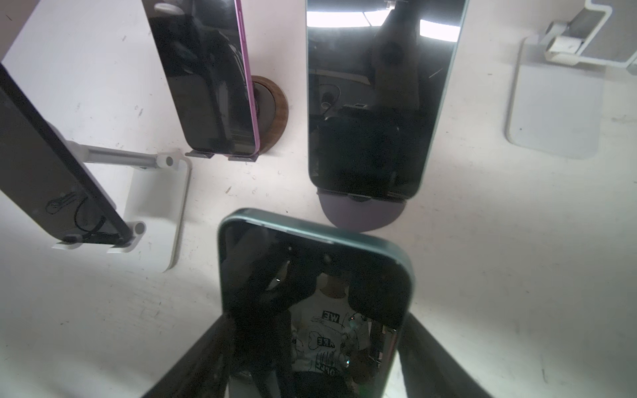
To blur out the part of the white stand located at <155, 213> for privacy, which half of the image should I blur, right or left?
left
Tapping the pink-edged phone located at <210, 80> on its right edge sends it which way, toward the centre or away from the centre of the image?
away from the centre
